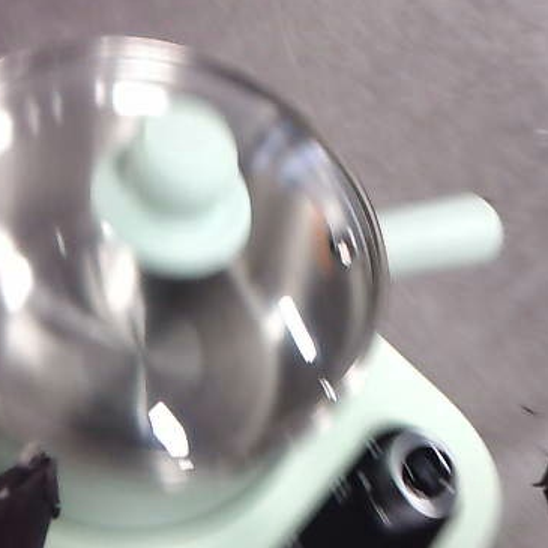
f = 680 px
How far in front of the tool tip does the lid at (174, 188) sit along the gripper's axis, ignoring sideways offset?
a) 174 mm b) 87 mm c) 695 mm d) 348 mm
b) 87 mm
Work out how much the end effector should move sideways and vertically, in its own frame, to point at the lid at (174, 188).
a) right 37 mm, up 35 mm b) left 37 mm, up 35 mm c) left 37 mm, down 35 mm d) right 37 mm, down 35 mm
b) left 37 mm, up 35 mm
